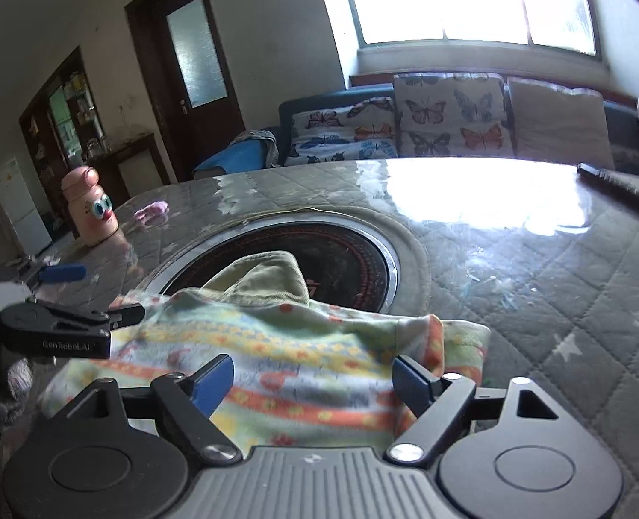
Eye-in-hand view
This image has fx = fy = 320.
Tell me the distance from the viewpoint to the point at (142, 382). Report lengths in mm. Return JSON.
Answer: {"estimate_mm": 179}
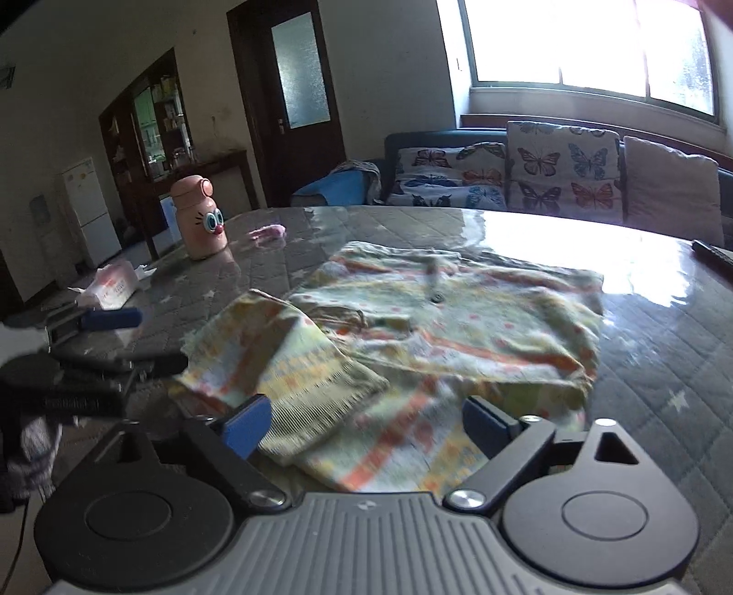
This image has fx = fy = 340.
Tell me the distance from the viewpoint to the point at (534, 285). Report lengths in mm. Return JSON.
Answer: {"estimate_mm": 335}
